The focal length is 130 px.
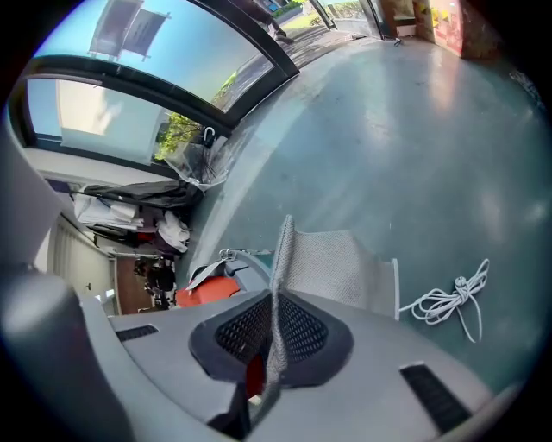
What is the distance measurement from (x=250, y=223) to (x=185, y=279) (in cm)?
142.7

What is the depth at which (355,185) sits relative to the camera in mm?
393

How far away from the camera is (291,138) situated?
23.08 inches

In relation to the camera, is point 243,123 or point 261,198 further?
point 243,123

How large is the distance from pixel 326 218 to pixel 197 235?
120.2cm

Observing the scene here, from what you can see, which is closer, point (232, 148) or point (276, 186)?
point (276, 186)

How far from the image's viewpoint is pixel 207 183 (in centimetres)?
104.7

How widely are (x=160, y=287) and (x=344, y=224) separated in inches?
132.18

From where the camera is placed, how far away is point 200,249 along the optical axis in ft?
3.620

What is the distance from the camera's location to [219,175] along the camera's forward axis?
3.289 feet

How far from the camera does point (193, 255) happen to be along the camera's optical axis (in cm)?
121.5

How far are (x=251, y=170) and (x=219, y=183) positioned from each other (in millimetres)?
380

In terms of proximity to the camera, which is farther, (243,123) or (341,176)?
(243,123)

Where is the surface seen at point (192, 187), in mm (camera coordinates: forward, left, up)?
(1127, 817, 378)

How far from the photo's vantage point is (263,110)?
770 mm

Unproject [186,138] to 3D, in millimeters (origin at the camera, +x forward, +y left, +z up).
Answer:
(1049, 930, 914)

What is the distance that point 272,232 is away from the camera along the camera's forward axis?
59.3 cm

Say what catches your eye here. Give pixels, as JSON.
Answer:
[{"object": "coiled white cord", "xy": [448, 297]}]
